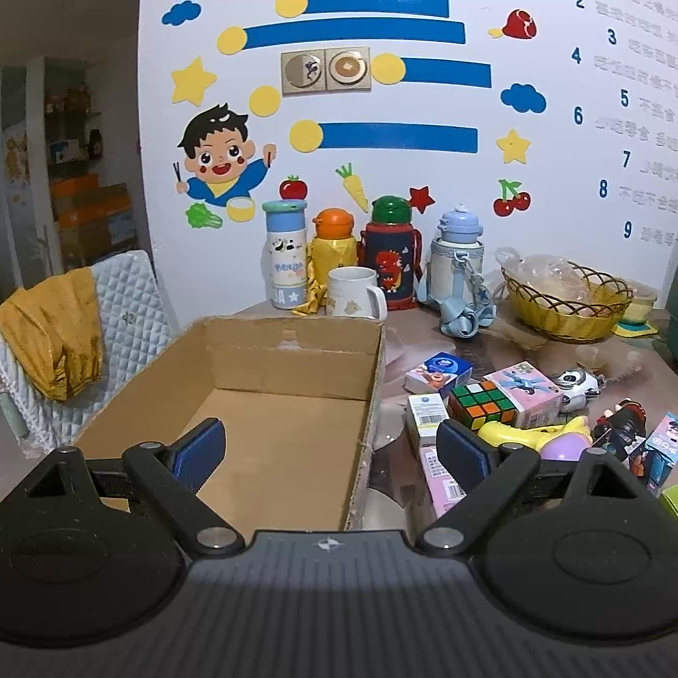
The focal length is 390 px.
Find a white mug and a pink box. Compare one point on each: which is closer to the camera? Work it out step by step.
White mug: pixel (355, 295), depth ≈ 60.6 cm
Pink box: pixel (537, 401), depth ≈ 35.2 cm
Compare the depths: 35.2 < 60.6
Closer to the camera: pink box
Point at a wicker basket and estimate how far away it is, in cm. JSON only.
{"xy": [552, 316], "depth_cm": 53.4}
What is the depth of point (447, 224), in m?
0.63
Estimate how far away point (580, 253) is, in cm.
68.4
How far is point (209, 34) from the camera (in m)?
0.58
